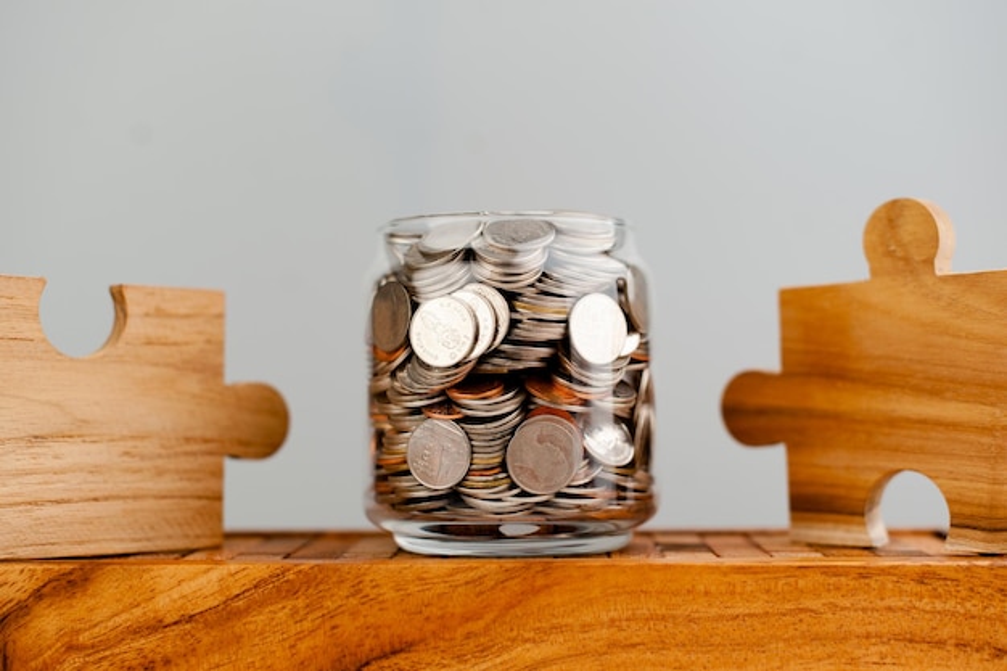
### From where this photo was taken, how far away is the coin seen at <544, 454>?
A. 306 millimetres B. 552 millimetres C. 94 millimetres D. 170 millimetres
B

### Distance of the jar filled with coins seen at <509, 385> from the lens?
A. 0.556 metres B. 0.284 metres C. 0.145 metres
A

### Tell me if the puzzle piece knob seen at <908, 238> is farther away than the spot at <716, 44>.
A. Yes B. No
B

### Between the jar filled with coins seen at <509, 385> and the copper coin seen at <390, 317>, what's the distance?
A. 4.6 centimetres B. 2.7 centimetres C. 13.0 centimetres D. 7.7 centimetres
A

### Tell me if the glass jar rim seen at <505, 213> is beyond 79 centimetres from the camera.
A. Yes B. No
B

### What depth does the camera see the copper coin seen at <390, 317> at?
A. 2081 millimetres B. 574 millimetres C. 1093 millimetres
B

